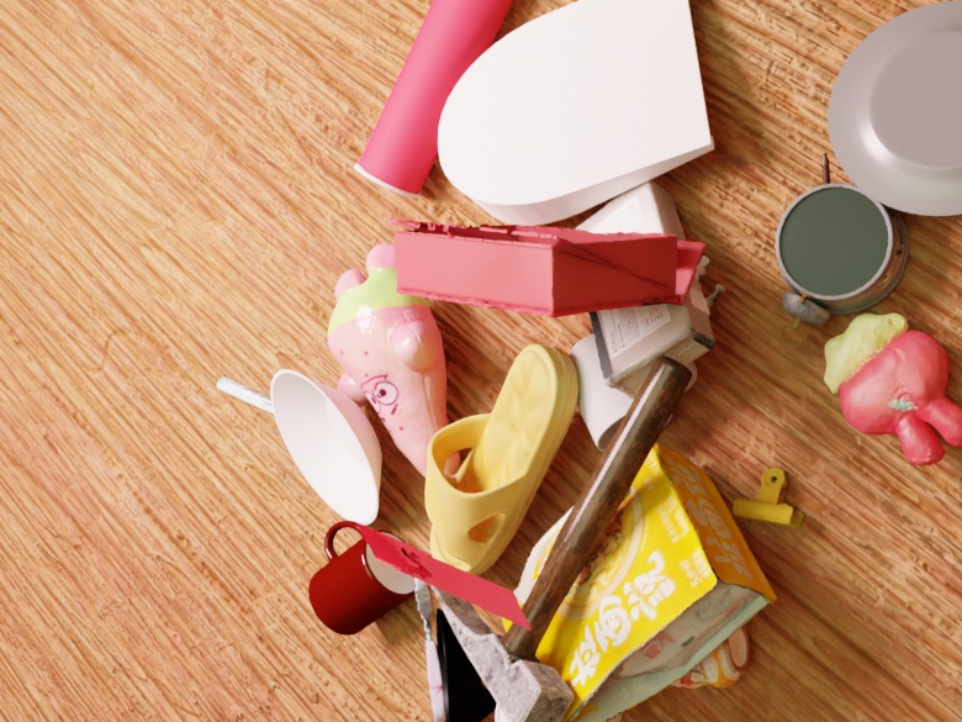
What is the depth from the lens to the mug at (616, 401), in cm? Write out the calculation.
Edge pixels: (591, 439), (696, 365)
Real size across the view ≈ 11.1 cm
Size in pixels = √((696 − 591)² + (439 − 365)²) = 128 px
Focal length ≈ 1130 px
Depth = focal length × real size ÷ size in pixels = 1130 × 11.1 ÷ 128 = 98.0 cm
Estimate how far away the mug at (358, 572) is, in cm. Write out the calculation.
Edge pixels: (332, 526), (398, 606)
Real size across the view ≈ 10.2 cm
Size in pixels = √((398 − 332)² + (606 − 526)²) = 104 px
Depth = focal length × real size ÷ size in pixels = 1130 × 10.2 ÷ 104 = 110.8 cm
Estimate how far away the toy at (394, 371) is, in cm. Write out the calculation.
Edge pixels: (382, 243), (425, 472)
Real size across the view ≈ 22.4 cm
Size in pixels = √((425 − 382)² + (472 − 243)²) = 233 px
Depth = focal length × real size ÷ size in pixels = 1130 × 22.4 ÷ 233 = 108.6 cm
